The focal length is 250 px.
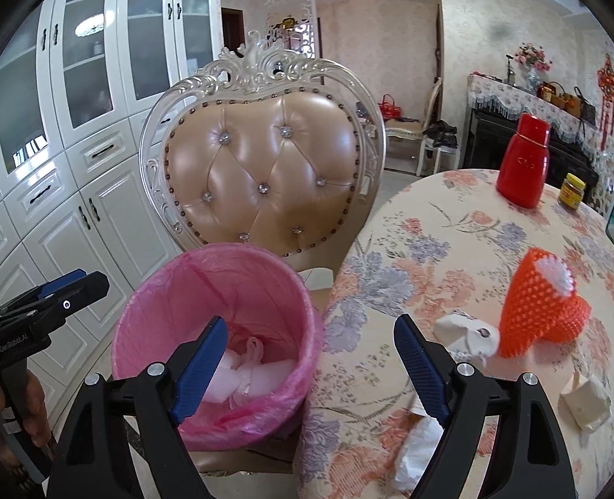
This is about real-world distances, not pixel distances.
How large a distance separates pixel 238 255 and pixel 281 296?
75 millimetres

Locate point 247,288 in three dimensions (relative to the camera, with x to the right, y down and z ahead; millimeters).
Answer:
(-85, 56, 344)

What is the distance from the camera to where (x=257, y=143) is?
0.455 metres

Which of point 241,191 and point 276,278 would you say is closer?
point 276,278

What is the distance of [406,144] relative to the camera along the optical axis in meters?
2.787

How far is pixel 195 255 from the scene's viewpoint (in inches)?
12.00

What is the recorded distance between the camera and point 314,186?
51.3cm

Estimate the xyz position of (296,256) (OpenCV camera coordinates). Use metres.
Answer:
(-0.026, 0.019, 0.642)

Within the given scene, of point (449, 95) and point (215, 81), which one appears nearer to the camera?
point (215, 81)

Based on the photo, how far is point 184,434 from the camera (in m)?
0.140

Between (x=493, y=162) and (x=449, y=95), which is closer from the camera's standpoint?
(x=493, y=162)

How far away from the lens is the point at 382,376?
0.209m

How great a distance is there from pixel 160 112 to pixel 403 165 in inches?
110.56

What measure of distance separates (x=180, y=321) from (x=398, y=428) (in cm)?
32.5

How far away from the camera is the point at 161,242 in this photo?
4.304 ft

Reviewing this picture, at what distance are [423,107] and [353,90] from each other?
3568 millimetres

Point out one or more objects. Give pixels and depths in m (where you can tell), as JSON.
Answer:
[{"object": "folded white scrap", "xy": [586, 403]}, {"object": "small white wad", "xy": [465, 335], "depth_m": 0.183}, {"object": "orange net sleeve", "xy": [541, 307]}, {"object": "table", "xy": [449, 231], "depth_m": 0.380}]

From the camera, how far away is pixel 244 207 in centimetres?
51.3
